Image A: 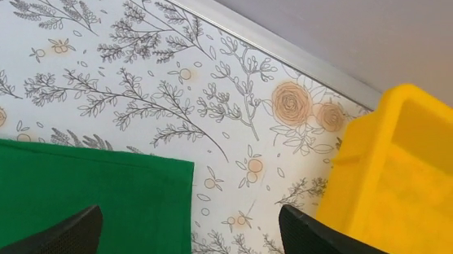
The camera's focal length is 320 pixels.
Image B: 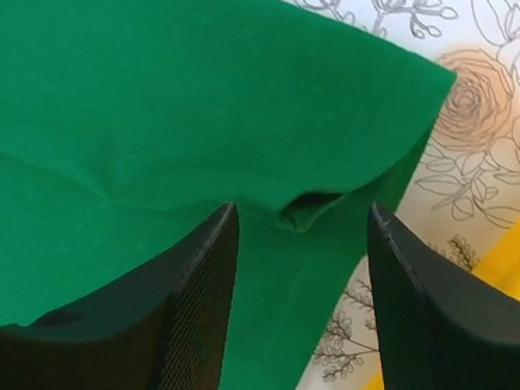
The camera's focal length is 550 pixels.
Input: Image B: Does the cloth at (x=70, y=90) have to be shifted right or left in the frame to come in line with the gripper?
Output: right
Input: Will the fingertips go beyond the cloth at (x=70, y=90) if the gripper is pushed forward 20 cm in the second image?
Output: yes
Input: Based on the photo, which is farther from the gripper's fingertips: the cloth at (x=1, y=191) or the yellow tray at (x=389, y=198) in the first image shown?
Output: yellow tray
